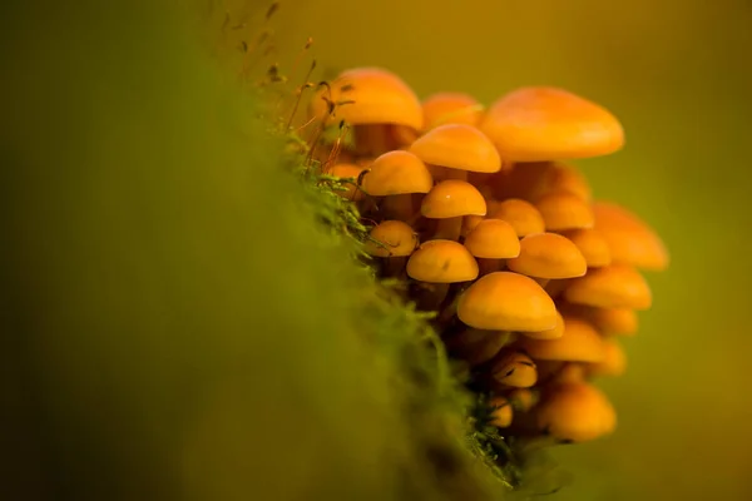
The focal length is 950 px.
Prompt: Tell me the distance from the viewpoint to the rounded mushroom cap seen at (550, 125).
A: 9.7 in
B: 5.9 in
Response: B

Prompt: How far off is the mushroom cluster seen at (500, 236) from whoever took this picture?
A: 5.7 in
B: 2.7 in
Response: A

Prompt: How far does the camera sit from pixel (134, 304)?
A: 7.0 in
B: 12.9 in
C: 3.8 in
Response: C

